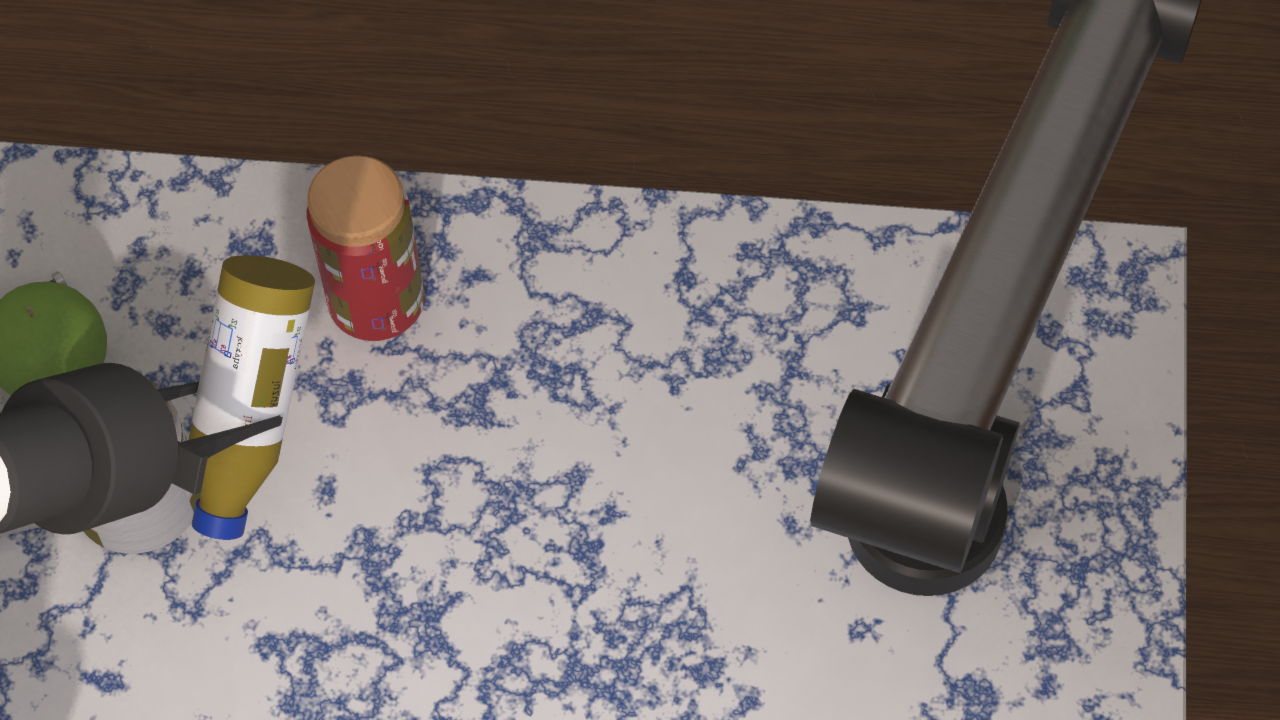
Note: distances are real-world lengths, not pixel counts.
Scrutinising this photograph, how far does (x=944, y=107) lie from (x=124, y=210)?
3.335 ft

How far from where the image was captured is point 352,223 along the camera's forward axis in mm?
1702

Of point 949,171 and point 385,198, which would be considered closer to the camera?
point 385,198

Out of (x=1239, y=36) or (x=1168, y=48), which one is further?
(x=1239, y=36)

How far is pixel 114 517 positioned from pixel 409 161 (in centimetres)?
123.6

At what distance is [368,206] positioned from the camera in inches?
67.22

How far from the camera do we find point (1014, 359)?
148.6cm

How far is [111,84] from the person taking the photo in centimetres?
267.2

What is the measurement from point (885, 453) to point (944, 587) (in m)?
0.316

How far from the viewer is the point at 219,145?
263.8cm

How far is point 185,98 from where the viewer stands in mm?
2664

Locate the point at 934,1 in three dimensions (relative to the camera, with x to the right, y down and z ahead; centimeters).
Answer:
(28.8, -35.1, 270.4)

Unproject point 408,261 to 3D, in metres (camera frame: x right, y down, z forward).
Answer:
(-0.147, -0.063, 1.757)

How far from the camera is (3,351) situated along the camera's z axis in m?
1.749

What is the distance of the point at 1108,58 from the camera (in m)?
1.577

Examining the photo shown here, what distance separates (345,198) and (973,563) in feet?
1.474
